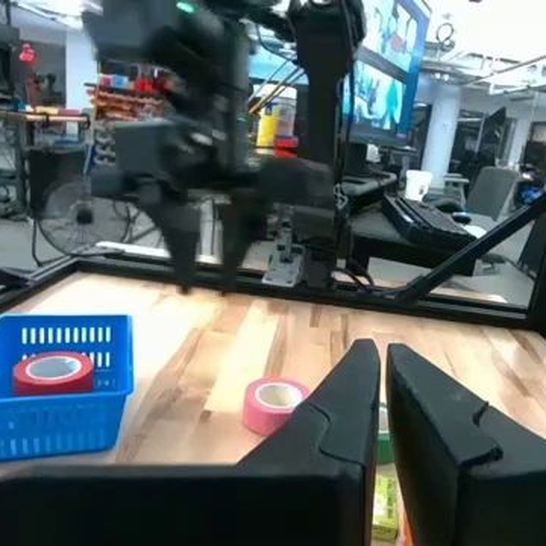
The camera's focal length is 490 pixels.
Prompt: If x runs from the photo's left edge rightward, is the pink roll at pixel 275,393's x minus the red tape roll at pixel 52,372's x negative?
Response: no

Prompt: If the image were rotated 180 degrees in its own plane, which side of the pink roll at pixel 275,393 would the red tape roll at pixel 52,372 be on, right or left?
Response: right

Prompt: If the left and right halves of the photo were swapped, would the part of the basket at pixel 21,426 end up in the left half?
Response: no

